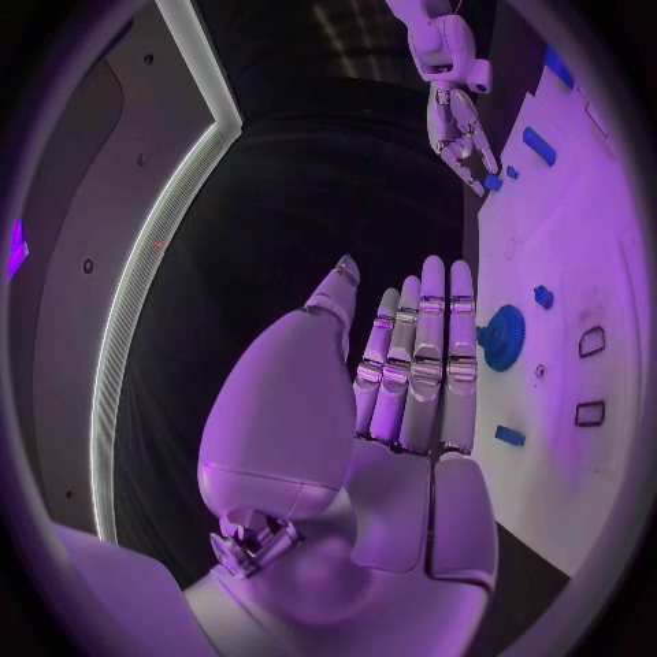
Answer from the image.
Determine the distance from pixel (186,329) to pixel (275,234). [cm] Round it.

54 cm

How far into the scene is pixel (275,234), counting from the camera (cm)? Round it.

74 cm

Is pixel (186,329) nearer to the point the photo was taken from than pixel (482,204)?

No

